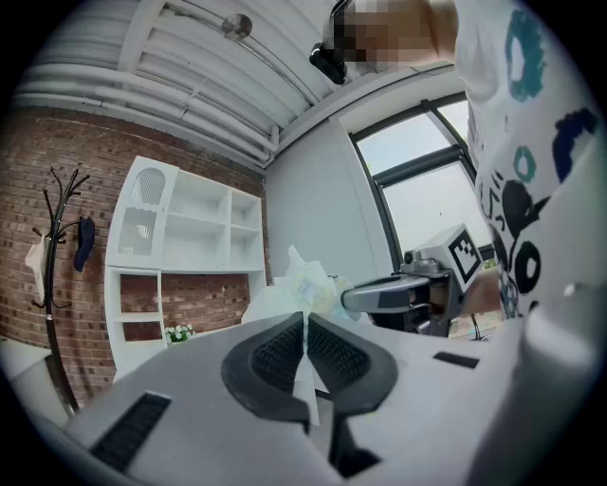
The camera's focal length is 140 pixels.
Give me the depth of the pack near (x=299, y=289).
(1) 4.8 inches
(2) 10.3 inches
=> (1)
Could you estimate how far the point at (x=377, y=120) is from the camera?
(1) 98.9 inches
(2) 47.3 inches
=> (2)
How distant is the point at (x=260, y=356) from the pack near (x=299, y=289)?
(1) 4.7 inches
(2) 2.7 inches
=> (2)
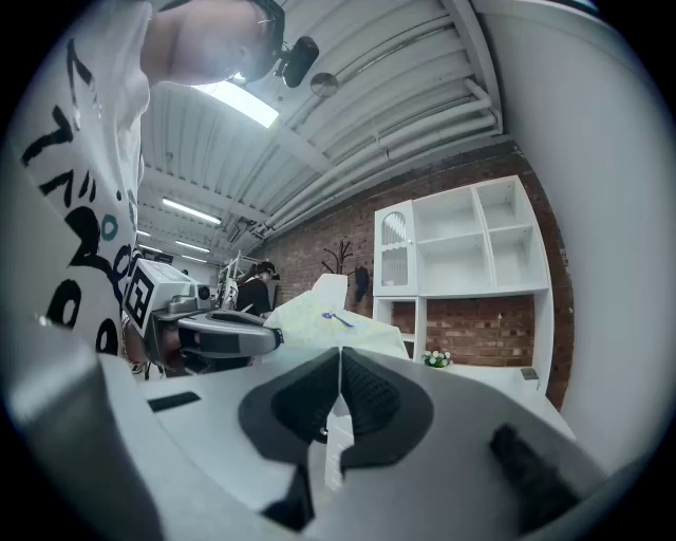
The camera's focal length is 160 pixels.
Give me the depth of the point at (x=255, y=166).
(1) 153.6 inches
(2) 76.7 inches
(3) 307.5 inches
=> (2)
Could you estimate how far the point at (x=282, y=241) is from the camera?
(1) 602.3 inches
(2) 352.9 inches
(3) 121.2 inches
(4) 206.8 inches
=> (3)
How distant is the pack near (x=327, y=317) from the point at (x=452, y=199)?
(1) 24.8 inches
(2) 46.9 inches
=> (2)
